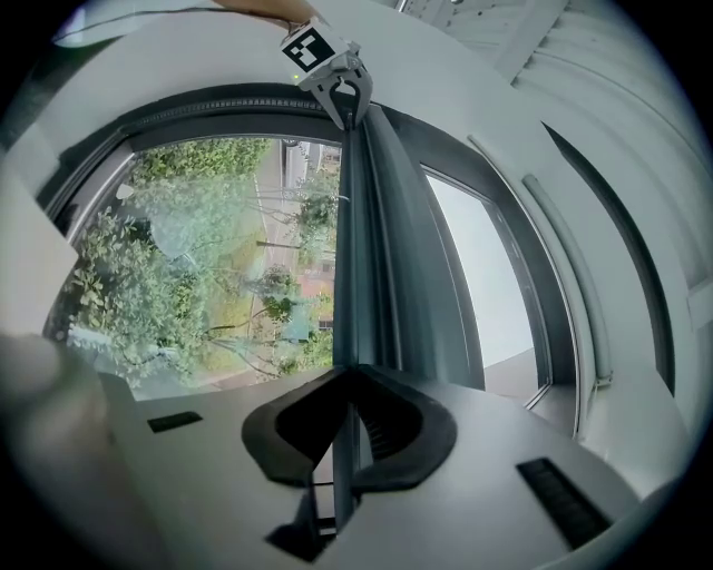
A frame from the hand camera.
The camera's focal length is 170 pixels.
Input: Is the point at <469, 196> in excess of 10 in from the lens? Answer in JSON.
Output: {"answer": true}
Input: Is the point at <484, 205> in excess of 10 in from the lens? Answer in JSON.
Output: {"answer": true}
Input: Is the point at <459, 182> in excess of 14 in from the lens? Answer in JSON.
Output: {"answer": true}
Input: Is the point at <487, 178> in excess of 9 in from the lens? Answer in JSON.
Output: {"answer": true}
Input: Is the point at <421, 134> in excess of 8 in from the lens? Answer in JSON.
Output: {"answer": true}
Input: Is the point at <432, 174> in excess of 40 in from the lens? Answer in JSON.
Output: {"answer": false}
